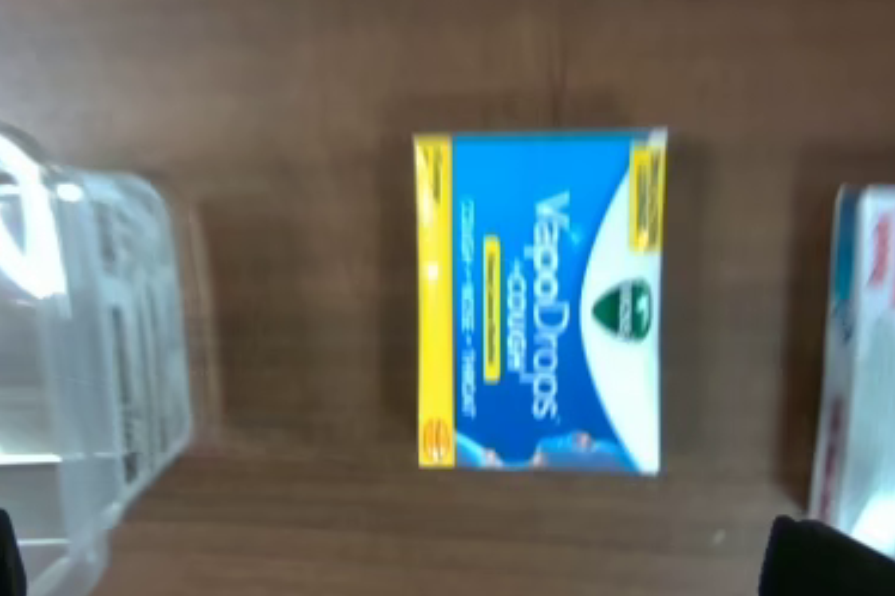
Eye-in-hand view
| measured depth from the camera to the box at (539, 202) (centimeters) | 24.8 |
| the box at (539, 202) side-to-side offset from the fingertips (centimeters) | 4.0 right |
